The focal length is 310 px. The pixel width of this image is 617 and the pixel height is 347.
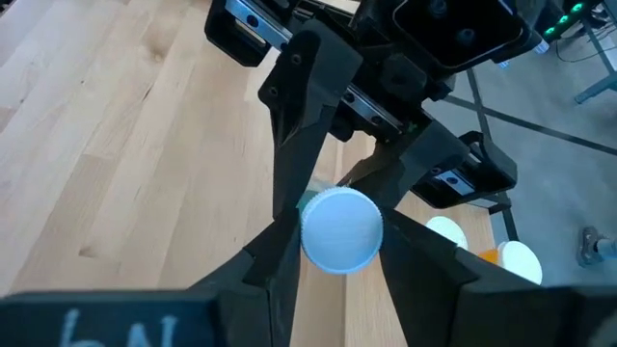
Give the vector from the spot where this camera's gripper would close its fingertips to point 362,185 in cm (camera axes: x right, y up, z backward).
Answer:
(1.8, 1.2, -4.9)

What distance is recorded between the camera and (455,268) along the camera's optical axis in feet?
0.21

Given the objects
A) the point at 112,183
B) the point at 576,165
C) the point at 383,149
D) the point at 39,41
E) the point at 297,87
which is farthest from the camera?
the point at 576,165

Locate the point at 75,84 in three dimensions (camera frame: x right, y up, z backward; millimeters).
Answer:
(-338, 130, -449)

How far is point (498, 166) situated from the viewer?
17.7 centimetres

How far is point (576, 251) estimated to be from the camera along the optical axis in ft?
6.06

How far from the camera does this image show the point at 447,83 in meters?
0.17

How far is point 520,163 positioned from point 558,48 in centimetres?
184.2

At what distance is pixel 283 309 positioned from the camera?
0.248 feet

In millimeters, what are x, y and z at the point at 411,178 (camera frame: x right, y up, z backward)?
(48, -3, -143)

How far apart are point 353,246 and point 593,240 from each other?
2565 mm

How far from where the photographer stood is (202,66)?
1.768 feet

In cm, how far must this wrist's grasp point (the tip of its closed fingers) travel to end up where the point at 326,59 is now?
7.4

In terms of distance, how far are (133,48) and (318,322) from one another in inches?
20.24

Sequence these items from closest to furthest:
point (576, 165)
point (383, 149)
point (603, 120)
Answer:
point (383, 149), point (576, 165), point (603, 120)

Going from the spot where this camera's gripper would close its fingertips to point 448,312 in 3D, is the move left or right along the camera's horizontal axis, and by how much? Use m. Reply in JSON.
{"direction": "right", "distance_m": 0.018}

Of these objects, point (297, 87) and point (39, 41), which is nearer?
point (297, 87)

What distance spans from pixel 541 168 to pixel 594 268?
67.4cm

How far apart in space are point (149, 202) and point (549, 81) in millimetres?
3414

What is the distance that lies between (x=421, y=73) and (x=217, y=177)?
1.180 ft

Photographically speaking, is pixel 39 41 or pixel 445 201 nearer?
pixel 445 201

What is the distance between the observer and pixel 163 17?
0.56 metres

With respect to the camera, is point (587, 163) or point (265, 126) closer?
point (265, 126)

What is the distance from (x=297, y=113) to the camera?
140 millimetres

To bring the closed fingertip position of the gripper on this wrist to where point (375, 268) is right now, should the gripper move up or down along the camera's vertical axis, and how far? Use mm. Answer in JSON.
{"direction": "down", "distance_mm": 78}

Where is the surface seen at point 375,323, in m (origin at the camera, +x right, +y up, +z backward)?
(0.064, -0.140, -0.287)

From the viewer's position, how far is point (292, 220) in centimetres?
9.3
